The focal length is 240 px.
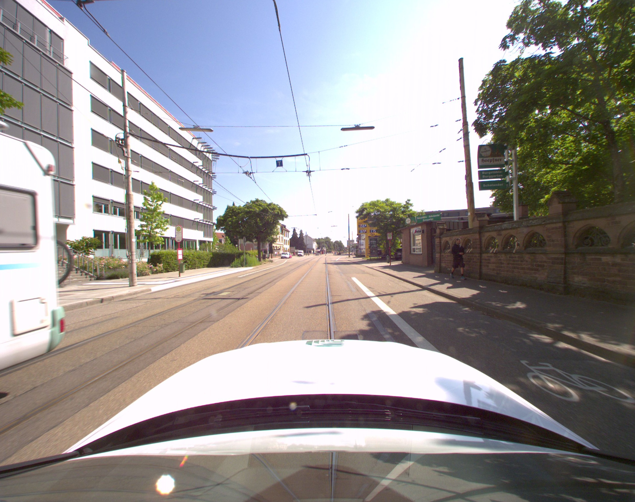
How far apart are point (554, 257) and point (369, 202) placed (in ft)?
97.9

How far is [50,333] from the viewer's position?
2825 mm

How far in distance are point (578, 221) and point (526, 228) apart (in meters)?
1.61

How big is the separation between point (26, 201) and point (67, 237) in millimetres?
552

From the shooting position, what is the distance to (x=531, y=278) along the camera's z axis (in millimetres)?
7661

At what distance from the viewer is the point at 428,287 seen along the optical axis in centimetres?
961

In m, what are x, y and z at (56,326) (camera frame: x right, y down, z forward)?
(-3.23, 0.92, 2.90)

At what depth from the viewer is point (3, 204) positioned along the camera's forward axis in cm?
245

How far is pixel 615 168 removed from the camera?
7370mm

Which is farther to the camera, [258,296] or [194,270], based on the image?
[194,270]

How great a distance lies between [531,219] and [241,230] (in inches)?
1372

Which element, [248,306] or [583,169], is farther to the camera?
[583,169]

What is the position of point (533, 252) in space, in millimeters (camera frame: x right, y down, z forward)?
(6679, 102, 7495)

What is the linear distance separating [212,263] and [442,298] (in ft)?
87.3

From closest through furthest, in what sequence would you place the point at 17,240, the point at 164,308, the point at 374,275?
the point at 17,240
the point at 164,308
the point at 374,275

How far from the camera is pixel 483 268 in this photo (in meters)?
9.99

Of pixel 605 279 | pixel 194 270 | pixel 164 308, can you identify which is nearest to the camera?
pixel 605 279

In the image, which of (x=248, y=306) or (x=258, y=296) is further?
(x=258, y=296)

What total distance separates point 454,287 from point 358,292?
356 cm

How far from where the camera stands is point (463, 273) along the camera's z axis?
37.3ft

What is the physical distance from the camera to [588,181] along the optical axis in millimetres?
7882

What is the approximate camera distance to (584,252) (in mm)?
6043

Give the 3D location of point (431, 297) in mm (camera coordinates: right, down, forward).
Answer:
(3684, 1584, 7994)
